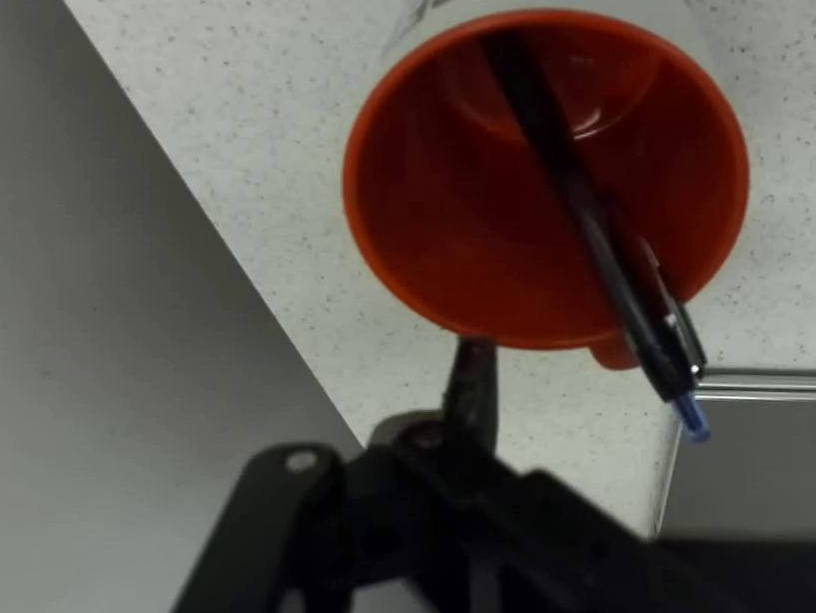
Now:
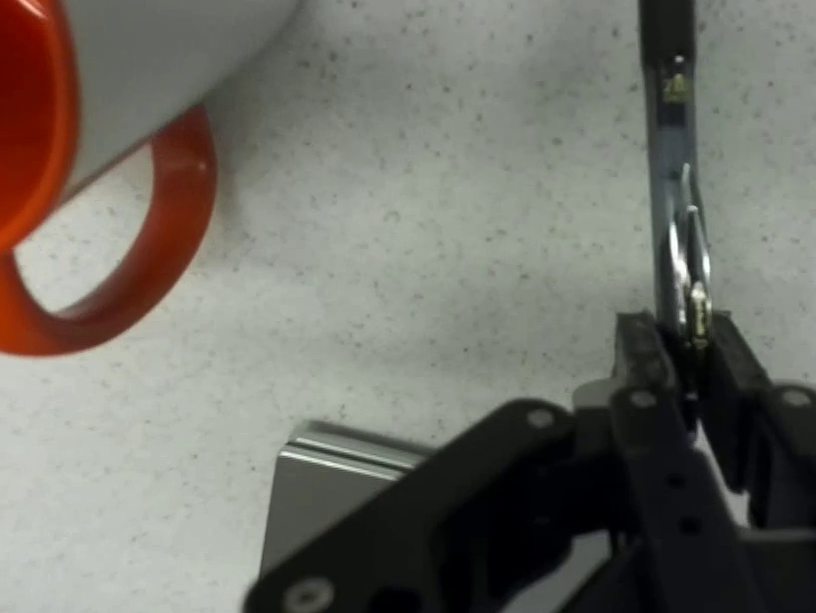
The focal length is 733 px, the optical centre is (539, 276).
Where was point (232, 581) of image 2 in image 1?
[624, 502]
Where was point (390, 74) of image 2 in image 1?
[771, 94]
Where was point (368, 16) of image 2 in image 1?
[755, 56]
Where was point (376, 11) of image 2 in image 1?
[761, 51]
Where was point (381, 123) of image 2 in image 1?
[762, 132]
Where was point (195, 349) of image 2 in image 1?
hidden
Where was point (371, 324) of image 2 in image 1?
[747, 284]
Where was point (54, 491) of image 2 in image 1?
hidden
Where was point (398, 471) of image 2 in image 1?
[778, 391]
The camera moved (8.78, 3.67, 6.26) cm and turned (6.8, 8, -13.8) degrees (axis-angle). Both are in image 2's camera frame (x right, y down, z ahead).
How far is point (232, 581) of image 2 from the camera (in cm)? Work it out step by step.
Match in image 1: (624, 502)
Lens distortion: small
With the camera's turn undone = (624, 502) rotated by (-6.8, -8, 13.8) degrees = (454, 602)
Disparity in x = 454 - 232 = 222 px
Pixels from centre = 454 - 539 = -85 px
Depth = (focal length · move right - pixels from centre · move ahead) / disparity = (733 · 8.78 - (-85) · 6.26) / 222 = (6435.74 - (-532.1)) / 222 = 6967.84 / 222 = 31.4 cm
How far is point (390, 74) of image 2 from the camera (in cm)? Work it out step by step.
Match in image 1: (771, 94)
Lens distortion: small
With the camera's turn undone = (771, 94) rotated by (-6.8, -8, 13.8) degrees = (684, 233)
Disparity in x = 684 - 390 = 294 px
Pixels from centre = 684 - 539 = 145 px
Depth = (focal length · move right - pixels from centre · move ahead) / disparity = (733 · 8.78 - 145 · 6.26) / 294 = (6435.74 - 907.7) / 294 = 5528.04 / 294 = 18.8 cm
